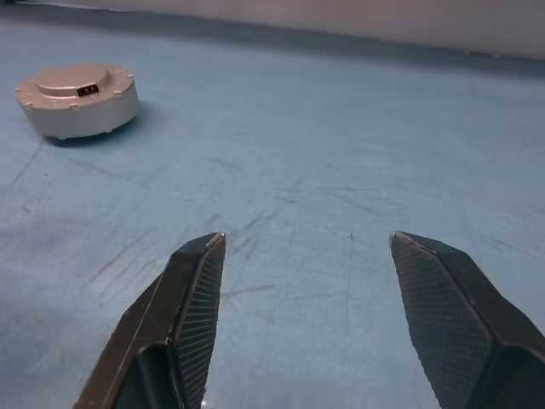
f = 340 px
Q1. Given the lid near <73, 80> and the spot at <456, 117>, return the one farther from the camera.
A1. The spot at <456, 117>

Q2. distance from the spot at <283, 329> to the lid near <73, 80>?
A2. 25.1cm

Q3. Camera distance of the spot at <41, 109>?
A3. 24.9cm

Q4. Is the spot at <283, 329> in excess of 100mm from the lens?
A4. Yes

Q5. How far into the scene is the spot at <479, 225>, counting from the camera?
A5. 22.3cm

